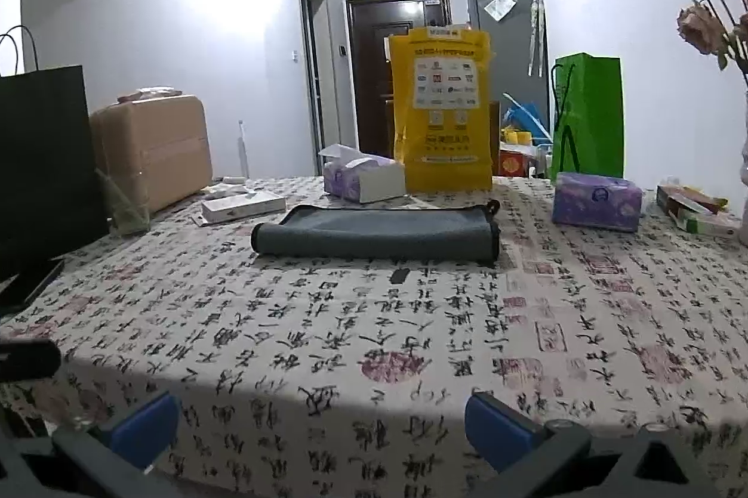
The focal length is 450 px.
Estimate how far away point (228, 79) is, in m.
3.00
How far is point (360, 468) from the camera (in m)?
0.29
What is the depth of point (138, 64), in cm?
311.4
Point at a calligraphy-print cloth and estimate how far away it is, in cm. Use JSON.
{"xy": [323, 381], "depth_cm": 30.4}
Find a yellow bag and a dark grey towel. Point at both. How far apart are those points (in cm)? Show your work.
Yellow bag: pixel (439, 66), depth: about 68.0 cm
Dark grey towel: pixel (465, 233), depth: about 47.4 cm
Difference across the image: about 32.9 cm
Depth difference = 68.0 - 47.4 = 20.6 cm
Total distance = sqrt(difference across the image^2 + depth difference^2) = sqrt(32.9^2 + 20.6^2) = 38.8 cm
